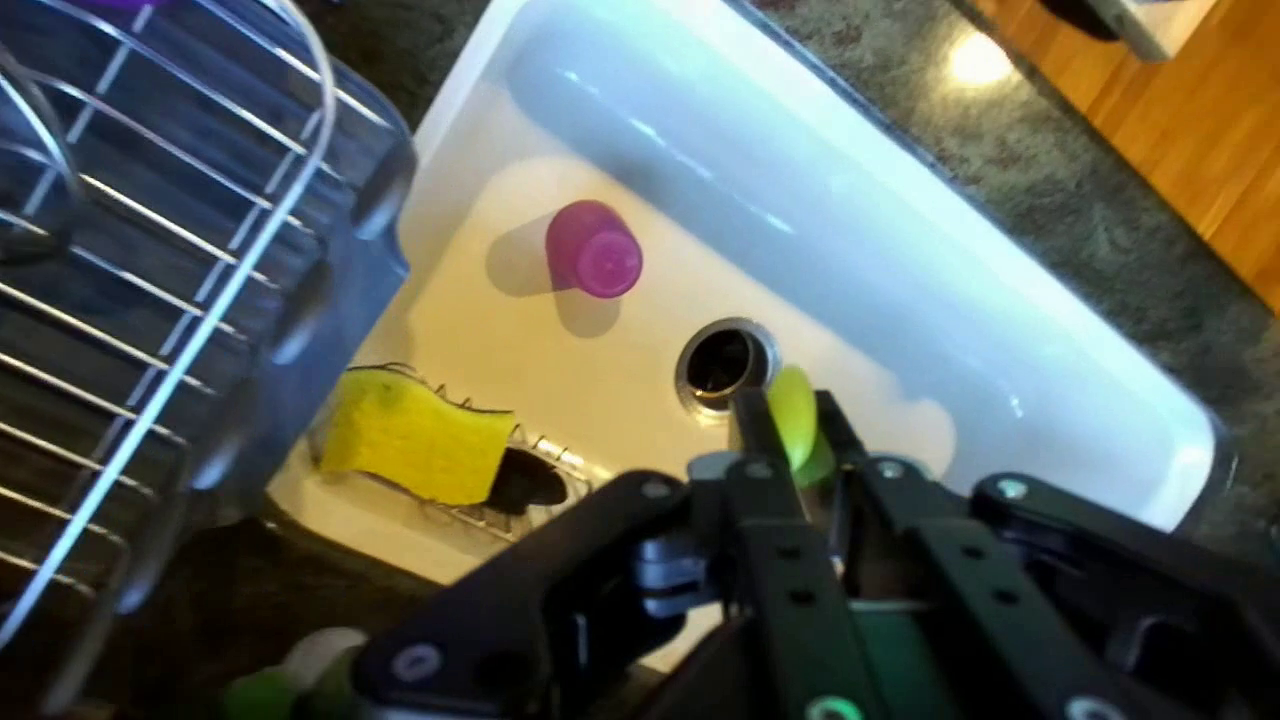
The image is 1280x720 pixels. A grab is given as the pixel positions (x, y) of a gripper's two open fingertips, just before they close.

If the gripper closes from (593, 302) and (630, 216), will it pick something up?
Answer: Yes

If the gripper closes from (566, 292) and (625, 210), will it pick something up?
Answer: Yes

